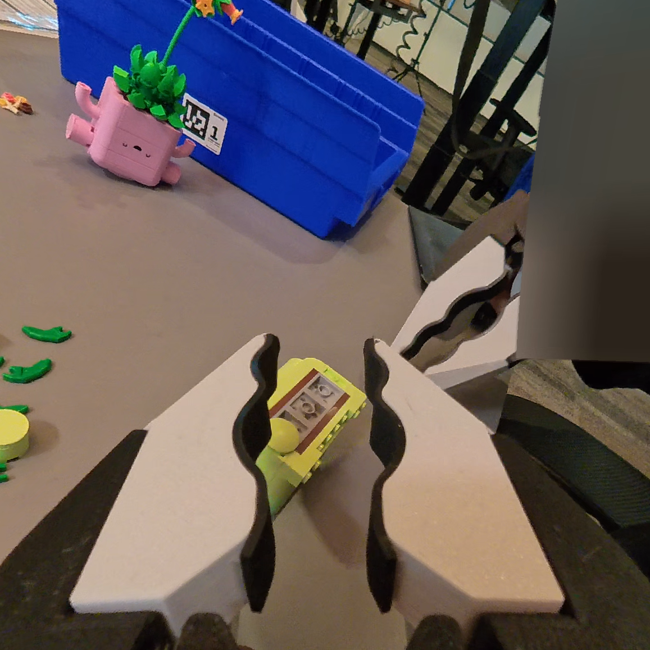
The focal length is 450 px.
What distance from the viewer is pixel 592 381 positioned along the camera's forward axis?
341mm

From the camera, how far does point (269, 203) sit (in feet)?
1.358

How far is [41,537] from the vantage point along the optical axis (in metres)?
0.068

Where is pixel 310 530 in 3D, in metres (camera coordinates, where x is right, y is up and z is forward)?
(-0.006, -0.095, 0.195)

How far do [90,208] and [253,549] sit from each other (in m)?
0.296

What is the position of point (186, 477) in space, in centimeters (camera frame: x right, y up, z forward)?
(-2.5, -2.9, 8.0)

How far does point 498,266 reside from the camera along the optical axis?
0.264 m

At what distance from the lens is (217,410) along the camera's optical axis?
99mm

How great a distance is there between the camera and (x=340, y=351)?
0.305 meters

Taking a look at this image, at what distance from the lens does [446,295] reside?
270mm

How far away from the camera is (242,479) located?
0.079m

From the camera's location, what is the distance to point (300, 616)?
164 millimetres

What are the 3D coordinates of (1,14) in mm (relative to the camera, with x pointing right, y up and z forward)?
(-296, 277, 464)
